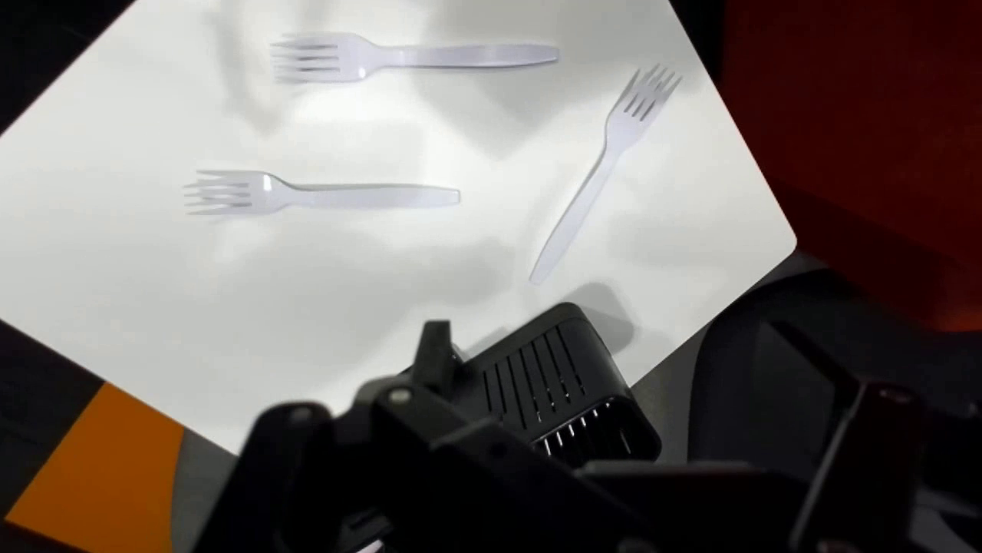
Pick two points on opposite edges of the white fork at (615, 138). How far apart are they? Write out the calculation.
True size ≈ 13.7 cm
Edge pixels: (540, 251), (663, 68)
Size in pixels = √((663 - 540)² + (251 - 68)²) = 220 px
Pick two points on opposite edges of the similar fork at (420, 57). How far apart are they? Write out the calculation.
True size ≈ 16.3 cm
Edge pixels: (272, 57), (558, 57)
Size in pixels = 558 - 272 = 286 px
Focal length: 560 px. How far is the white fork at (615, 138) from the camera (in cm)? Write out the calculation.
Depth = focal length × true size / size in pixels = 560 × 13.7 / 220 = 34.9 cm
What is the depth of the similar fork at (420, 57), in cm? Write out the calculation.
Depth = focal length × true size / size in pixels = 560 × 16.3 / 286 = 31.9 cm
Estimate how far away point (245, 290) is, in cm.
36.9
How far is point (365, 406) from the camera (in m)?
0.121
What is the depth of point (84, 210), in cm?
33.7
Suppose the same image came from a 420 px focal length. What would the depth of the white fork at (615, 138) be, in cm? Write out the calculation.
Depth = focal length × true size / size in pixels = 420 × 13.7 / 220 = 26.2 cm
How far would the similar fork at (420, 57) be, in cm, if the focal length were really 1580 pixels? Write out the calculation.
Depth = focal length × true size / size in pixels = 1580 × 16.3 / 286 = 90.0 cm
